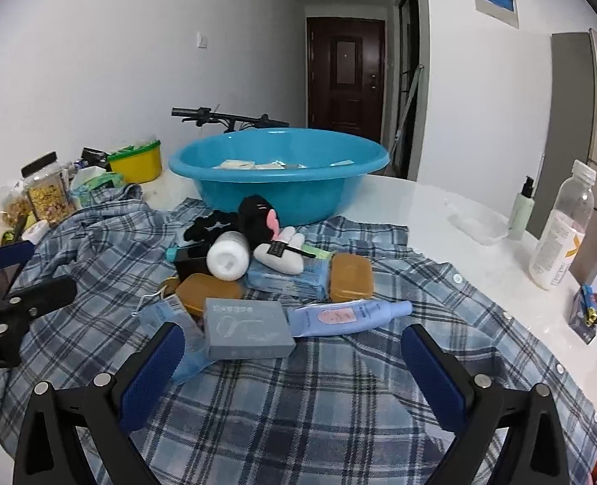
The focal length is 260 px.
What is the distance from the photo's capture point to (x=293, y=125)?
3253 millimetres

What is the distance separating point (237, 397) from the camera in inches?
6.07

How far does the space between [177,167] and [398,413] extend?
349 mm

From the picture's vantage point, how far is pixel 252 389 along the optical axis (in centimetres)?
16.1

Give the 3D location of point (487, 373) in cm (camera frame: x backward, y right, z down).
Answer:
(-14.4, 15.3, 10.3)

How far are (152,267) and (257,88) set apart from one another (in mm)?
2145

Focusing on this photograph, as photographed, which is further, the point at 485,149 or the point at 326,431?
the point at 485,149

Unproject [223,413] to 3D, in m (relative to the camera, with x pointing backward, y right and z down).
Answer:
(-0.143, -0.051, 0.118)

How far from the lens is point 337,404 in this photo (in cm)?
15.0

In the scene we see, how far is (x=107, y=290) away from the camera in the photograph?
0.239m

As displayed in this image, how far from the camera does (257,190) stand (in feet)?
0.942

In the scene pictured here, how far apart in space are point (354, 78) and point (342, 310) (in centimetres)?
419.6

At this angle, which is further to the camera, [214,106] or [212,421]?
[214,106]

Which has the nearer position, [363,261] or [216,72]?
[363,261]

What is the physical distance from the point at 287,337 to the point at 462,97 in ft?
5.389

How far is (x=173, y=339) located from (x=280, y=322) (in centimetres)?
11.6

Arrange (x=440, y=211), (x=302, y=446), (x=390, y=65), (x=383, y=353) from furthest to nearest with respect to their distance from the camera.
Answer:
1. (x=390, y=65)
2. (x=440, y=211)
3. (x=383, y=353)
4. (x=302, y=446)

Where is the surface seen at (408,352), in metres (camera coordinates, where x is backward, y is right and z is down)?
(-0.092, 0.046, 0.045)

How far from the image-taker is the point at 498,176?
1281mm

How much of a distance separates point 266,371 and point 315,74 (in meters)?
4.329

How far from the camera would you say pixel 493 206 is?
1400 mm

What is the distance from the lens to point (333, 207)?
34.7 cm

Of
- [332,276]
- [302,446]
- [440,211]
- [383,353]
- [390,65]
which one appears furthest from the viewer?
[390,65]
